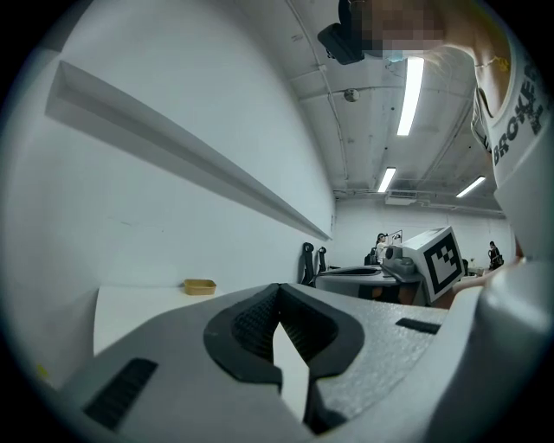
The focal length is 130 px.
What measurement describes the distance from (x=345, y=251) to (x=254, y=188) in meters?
4.452

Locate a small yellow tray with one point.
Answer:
(200, 286)

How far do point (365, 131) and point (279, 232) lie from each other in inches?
103.81

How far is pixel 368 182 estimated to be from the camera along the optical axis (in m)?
3.548

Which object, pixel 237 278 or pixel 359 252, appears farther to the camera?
pixel 359 252

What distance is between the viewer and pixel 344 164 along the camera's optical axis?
284.4cm

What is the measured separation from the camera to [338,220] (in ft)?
15.228

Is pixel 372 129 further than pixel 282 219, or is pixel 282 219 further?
pixel 372 129

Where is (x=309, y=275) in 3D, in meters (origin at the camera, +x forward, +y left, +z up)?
(2.207, -0.572, -0.984)

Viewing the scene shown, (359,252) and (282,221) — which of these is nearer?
(282,221)

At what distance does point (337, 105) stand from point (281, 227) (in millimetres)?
2256

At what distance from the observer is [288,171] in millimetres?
1323

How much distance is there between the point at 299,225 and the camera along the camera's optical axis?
2023mm

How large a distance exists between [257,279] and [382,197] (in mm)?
5151

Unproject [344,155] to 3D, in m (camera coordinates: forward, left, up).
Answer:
(2.533, -1.471, 1.456)

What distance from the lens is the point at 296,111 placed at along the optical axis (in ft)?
4.941

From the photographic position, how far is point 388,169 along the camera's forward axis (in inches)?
87.79

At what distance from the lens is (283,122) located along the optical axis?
1200mm
